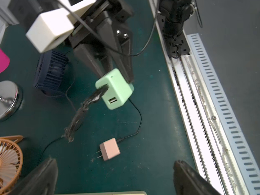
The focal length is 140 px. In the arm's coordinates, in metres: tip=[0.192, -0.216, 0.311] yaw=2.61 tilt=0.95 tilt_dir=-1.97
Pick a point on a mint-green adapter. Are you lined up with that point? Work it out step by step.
Mint-green adapter: at (115, 89)
Going straight down, the gripper lands at: (136, 165)
Gap right in the picture ≈ -0.006 m
Gap up in the picture ≈ 0.074 m
Picture right, in the arm's axes = (cos(yaw), sin(yaw)) = (cos(2.61), sin(2.61)) = (-0.862, 0.507)
Picture up, in the arm's axes = (-sin(yaw), cos(yaw)) = (-0.507, -0.862)
Move = gap right * picture right + gap up * picture up = -0.006 * (-0.862, 0.507) + 0.074 * (-0.507, -0.862) = (-0.032, -0.067) m
Goal = tip + move = (0.192, -0.216) + (-0.032, -0.067) = (0.160, -0.283) m
Distance to move = sqrt((-0.032)^2 + (-0.067)^2) = 0.074 m
Lined up (within 0.02 m)? 0.074 >= 0.02, so no
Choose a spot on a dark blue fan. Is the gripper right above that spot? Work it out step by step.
Dark blue fan: at (52, 71)
Going straight down, the gripper lands at: (136, 165)
Gap right in the picture ≈ -0.220 m
Gap up in the picture ≈ 0.226 m
Picture right, in the arm's axes = (cos(yaw), sin(yaw)) = (cos(2.61), sin(2.61)) = (-0.862, 0.507)
Picture up, in the arm's axes = (-sin(yaw), cos(yaw)) = (-0.507, -0.862)
Move = gap right * picture right + gap up * picture up = -0.220 * (-0.862, 0.507) + 0.226 * (-0.507, -0.862) = (0.075, -0.306) m
Goal = tip + move = (0.192, -0.216) + (0.075, -0.306) = (0.267, -0.522) m
Distance to move = sqrt(0.075^2 + (-0.306)^2) = 0.315 m
Lined up (within 0.02 m)? 0.315 >= 0.02, so no
